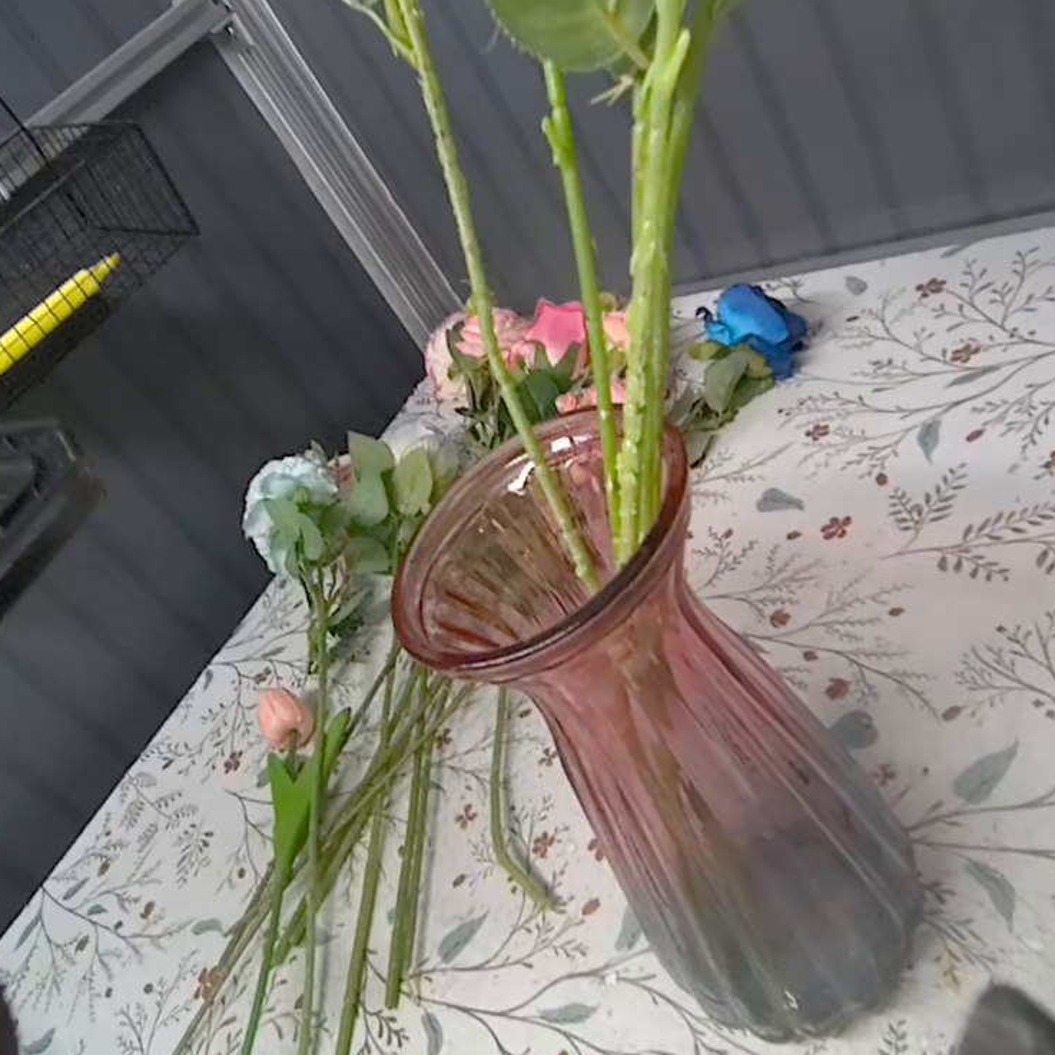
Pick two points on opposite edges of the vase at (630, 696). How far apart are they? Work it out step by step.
Physical size ≈ 22.0 cm
Edge pixels: (492, 455), (821, 1030)
Size in the image = √((821 − 492)² + (1030 − 455)²) = 662 px
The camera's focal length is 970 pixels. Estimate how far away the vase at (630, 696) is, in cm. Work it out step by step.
Distance from the camera = focal length × physical size / size in the image = 970 × 22.0 / 662 = 32.2 cm
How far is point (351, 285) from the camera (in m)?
0.98
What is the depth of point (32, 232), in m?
0.76
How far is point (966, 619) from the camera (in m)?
0.44
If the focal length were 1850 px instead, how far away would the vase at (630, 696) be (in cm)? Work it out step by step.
Distance from the camera = focal length × physical size / size in the image = 1850 × 22.0 / 662 = 61.5 cm
